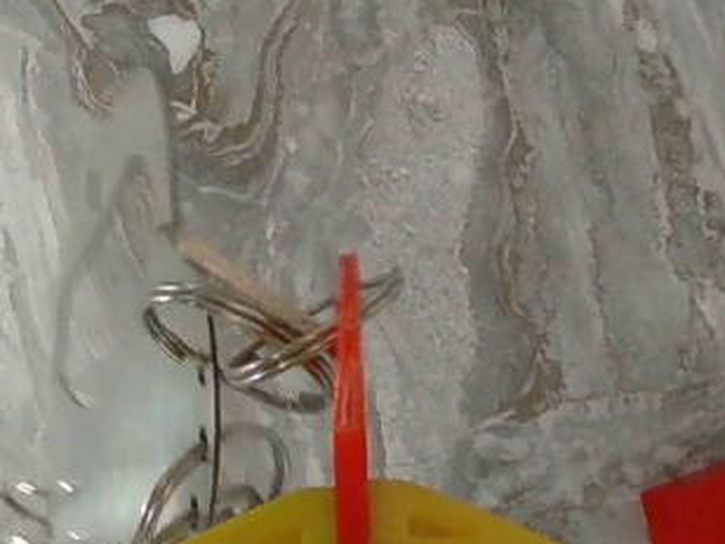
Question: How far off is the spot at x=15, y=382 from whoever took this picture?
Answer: Around 29.0 centimeters.

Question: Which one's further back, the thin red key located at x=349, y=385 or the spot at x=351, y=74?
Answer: The spot at x=351, y=74.

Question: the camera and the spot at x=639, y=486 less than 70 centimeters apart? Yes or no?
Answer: Yes.

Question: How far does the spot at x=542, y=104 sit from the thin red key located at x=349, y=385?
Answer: Around 33.9 centimeters.

